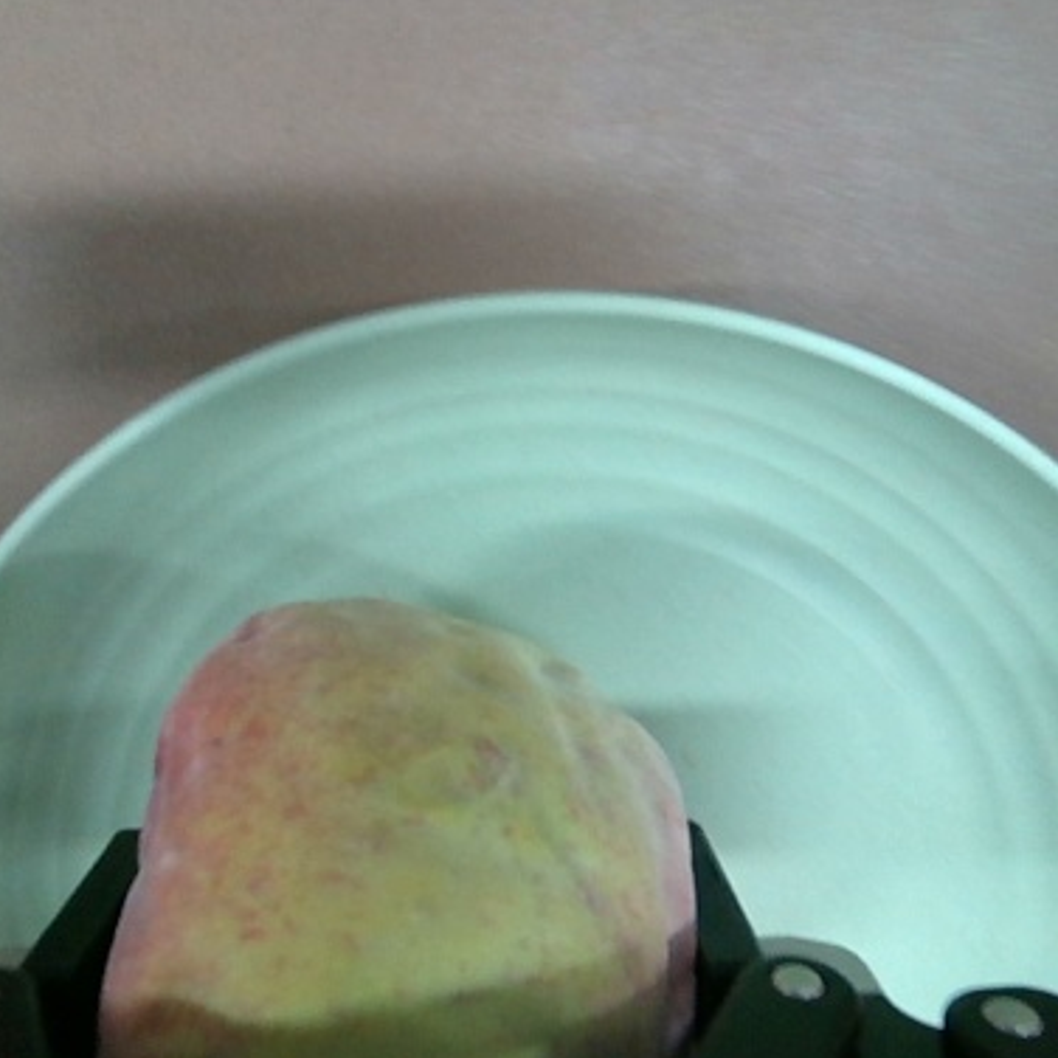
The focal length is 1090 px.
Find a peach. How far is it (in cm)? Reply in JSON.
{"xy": [409, 918], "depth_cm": 10.1}
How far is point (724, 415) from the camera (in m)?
0.168
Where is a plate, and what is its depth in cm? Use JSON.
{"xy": [955, 721], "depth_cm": 18.0}
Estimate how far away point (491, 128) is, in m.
0.170
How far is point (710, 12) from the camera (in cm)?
16.5
